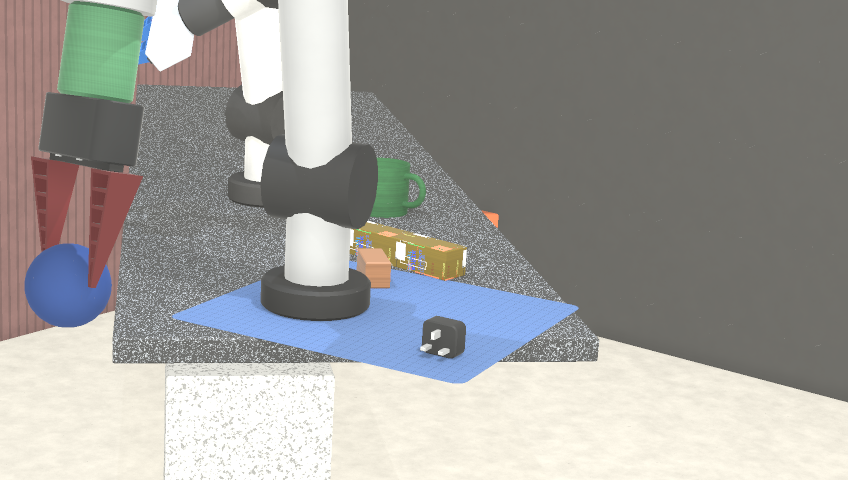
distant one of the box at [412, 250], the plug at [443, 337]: the box
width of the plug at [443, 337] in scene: 0.05 m
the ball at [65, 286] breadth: 0.07 m
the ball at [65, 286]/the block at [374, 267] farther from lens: the block
